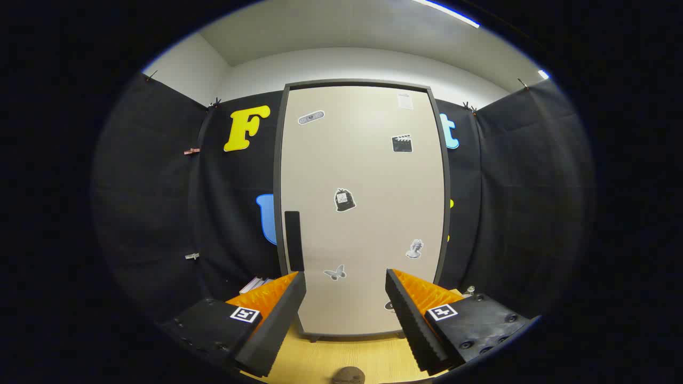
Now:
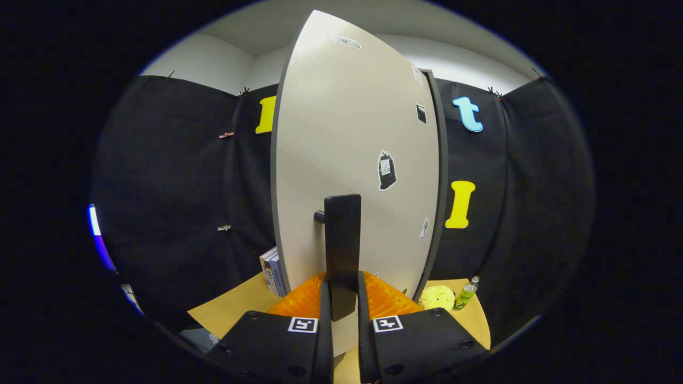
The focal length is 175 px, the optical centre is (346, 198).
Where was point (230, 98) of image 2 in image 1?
[200, 109]
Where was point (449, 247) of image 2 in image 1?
hidden
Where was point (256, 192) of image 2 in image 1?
[223, 216]
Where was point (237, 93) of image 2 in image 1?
[208, 103]
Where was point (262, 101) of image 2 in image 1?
[233, 115]
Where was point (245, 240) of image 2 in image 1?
[217, 270]
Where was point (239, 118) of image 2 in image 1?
[207, 133]
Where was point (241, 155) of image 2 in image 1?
[208, 175]
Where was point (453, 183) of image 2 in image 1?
hidden
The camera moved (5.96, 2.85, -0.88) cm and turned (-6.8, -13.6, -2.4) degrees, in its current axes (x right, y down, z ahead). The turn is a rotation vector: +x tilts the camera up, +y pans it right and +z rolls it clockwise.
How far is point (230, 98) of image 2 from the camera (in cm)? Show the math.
Same point in image 1: (200, 109)
Lens distortion: too large to triangulate
Depth ≈ 81.9 cm
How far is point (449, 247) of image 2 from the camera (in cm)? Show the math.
Same point in image 1: hidden, so can't triangulate
Depth ≈ 89.1 cm
